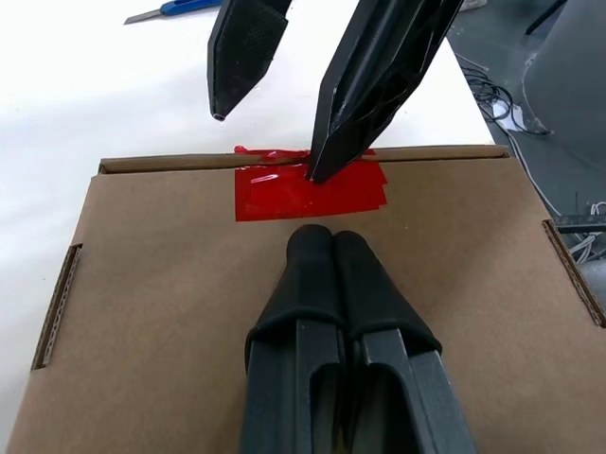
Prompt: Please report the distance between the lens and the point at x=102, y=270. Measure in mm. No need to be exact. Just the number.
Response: 97

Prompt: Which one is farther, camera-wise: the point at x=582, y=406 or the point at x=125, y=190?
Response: point at x=125, y=190

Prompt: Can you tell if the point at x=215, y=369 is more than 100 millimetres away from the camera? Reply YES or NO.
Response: NO

